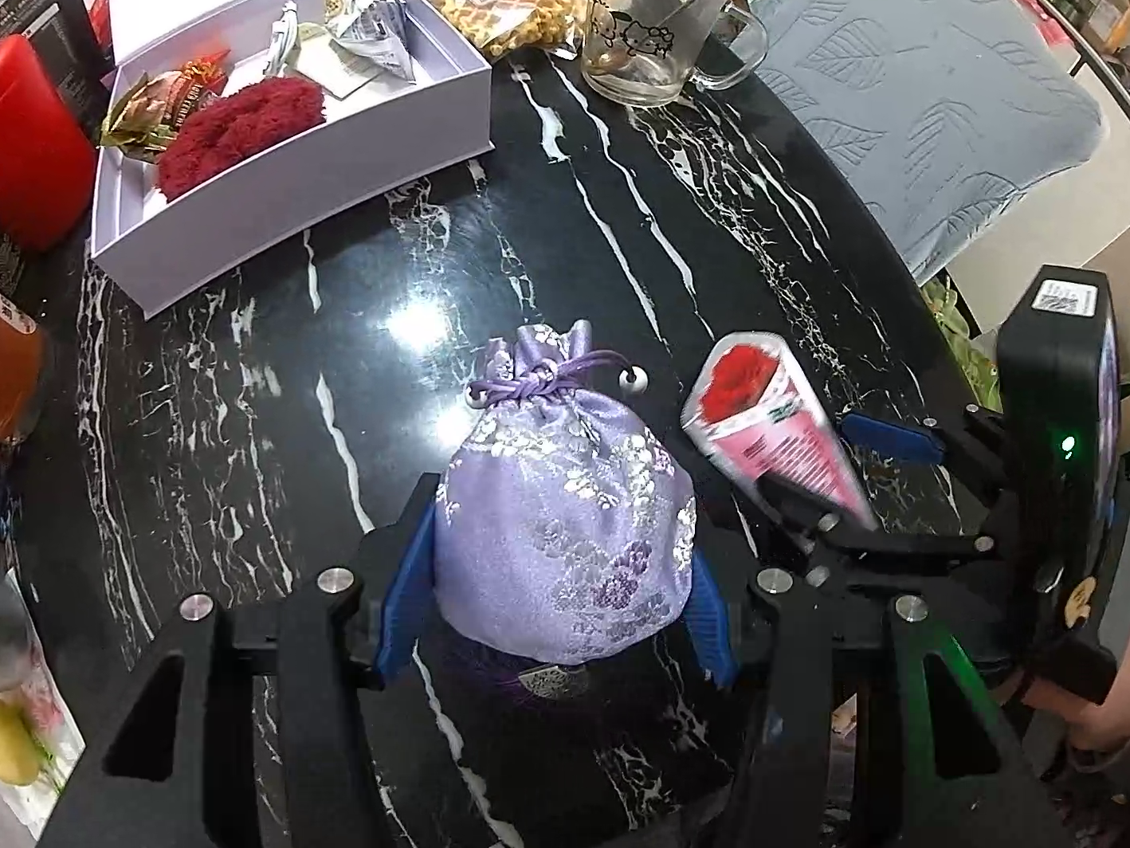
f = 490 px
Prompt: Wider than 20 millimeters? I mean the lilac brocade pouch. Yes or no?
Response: Yes

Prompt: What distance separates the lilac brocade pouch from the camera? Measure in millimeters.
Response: 88 millimeters.

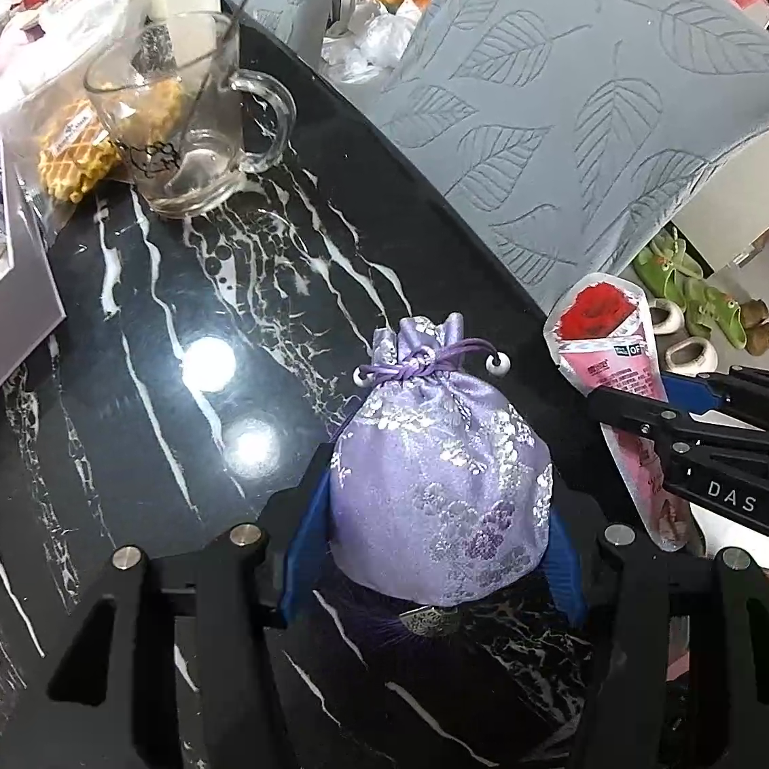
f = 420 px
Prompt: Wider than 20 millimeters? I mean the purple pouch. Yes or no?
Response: Yes

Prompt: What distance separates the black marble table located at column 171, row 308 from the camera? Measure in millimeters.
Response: 200 millimeters.

